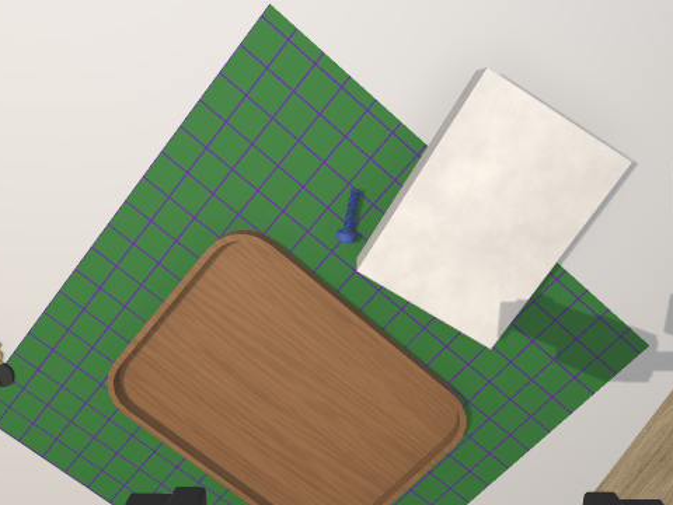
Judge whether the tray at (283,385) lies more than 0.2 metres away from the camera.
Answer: yes
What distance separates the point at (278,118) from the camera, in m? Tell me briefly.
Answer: 0.378 metres or so.
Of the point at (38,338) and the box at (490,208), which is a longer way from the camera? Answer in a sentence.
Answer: The more distant is the point at (38,338).
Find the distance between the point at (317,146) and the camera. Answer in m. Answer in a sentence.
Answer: The point at (317,146) sits about 0.382 metres away.
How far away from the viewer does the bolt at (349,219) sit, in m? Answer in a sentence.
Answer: That's 0.385 metres.
